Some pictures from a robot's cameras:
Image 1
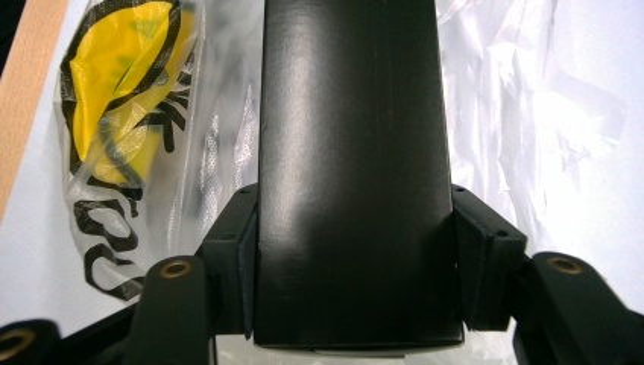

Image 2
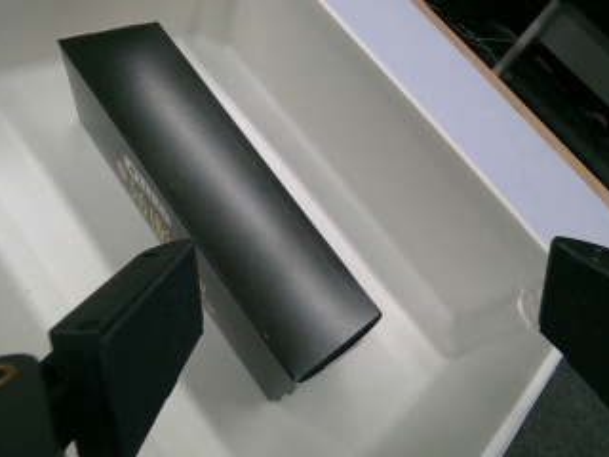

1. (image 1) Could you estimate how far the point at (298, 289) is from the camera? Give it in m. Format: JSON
{"estimate_m": 0.079}
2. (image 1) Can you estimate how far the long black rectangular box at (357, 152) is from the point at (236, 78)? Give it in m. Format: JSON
{"estimate_m": 0.125}
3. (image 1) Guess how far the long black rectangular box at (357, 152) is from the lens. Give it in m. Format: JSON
{"estimate_m": 0.087}
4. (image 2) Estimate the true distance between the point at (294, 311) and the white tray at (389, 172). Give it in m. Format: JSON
{"estimate_m": 0.117}
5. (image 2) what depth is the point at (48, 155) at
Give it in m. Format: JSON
{"estimate_m": 0.224}
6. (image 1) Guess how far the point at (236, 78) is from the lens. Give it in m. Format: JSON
{"estimate_m": 0.185}
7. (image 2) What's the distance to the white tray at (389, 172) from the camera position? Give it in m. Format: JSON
{"estimate_m": 0.244}
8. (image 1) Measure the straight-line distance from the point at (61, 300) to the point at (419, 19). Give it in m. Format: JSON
{"estimate_m": 0.207}
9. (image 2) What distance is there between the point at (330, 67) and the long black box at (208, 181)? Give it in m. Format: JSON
{"estimate_m": 0.113}
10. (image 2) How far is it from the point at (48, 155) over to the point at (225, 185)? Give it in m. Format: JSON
{"estimate_m": 0.109}
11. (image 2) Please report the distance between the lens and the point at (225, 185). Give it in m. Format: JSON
{"estimate_m": 0.182}
